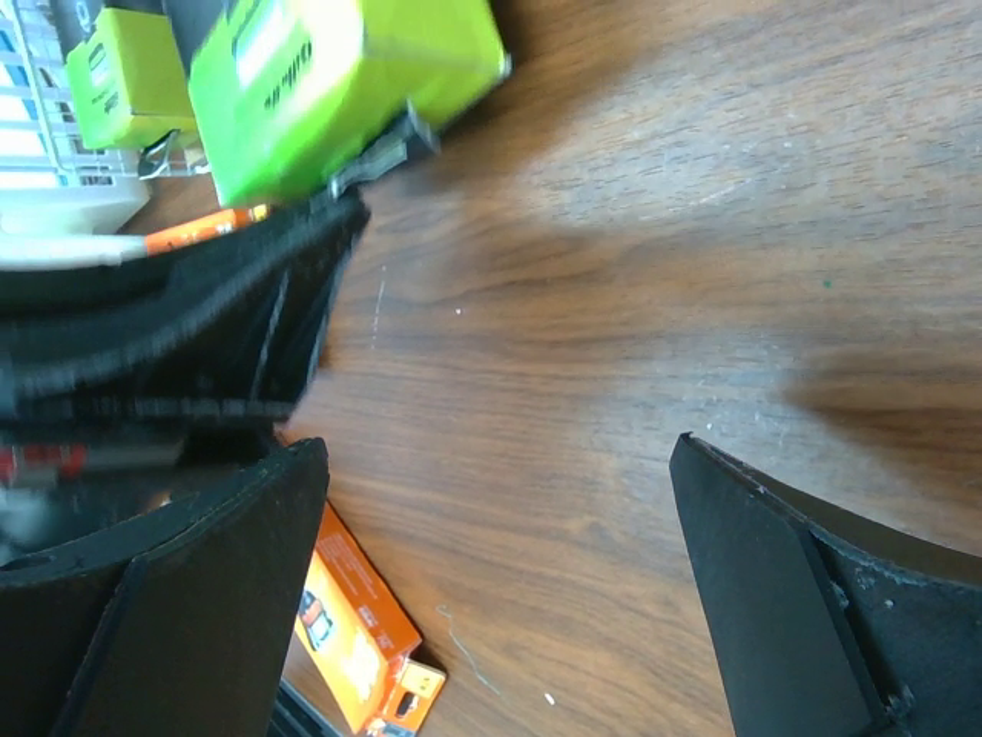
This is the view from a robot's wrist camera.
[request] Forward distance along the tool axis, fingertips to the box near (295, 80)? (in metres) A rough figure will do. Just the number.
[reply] 0.09
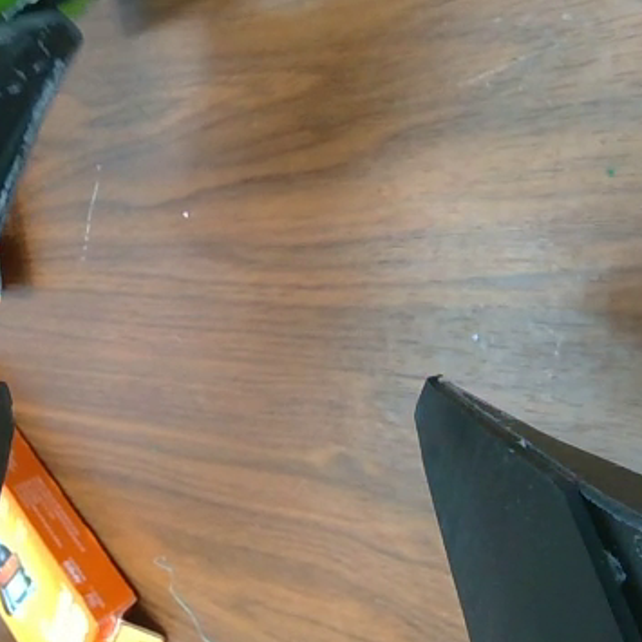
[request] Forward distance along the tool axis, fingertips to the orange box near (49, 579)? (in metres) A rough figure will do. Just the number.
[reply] 0.04
